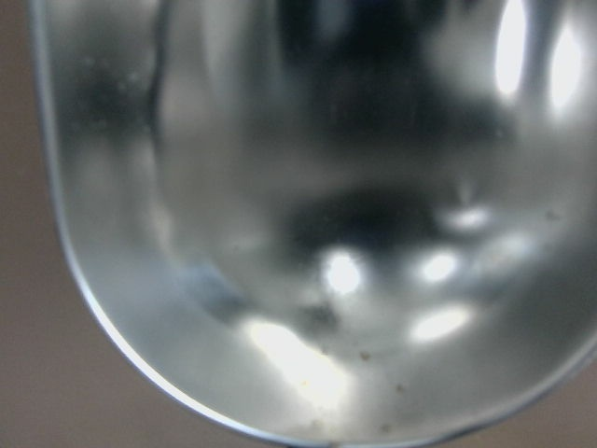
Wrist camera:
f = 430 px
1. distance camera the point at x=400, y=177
Close to 13.9 cm.
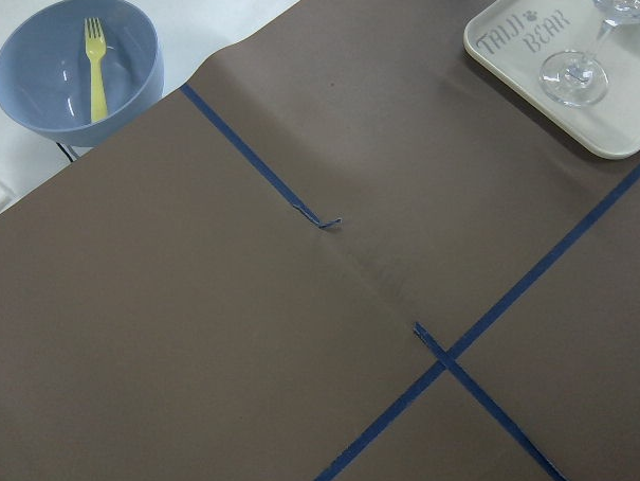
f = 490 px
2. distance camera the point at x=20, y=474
Close to 41.5 cm.
